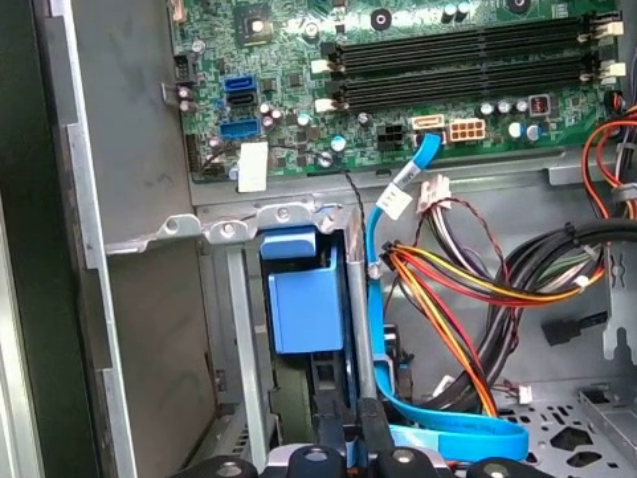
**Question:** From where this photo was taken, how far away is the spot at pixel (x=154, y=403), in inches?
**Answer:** approx. 9.3 inches

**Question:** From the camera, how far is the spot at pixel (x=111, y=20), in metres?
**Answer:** approx. 0.237 metres

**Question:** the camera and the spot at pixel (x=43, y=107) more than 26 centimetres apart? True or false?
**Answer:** false

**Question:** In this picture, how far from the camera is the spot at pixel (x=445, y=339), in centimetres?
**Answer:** approx. 24.6 centimetres

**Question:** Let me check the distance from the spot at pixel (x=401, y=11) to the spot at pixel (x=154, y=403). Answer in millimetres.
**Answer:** approx. 240 millimetres

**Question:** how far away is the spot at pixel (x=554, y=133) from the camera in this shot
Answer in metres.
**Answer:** approx. 0.289 metres

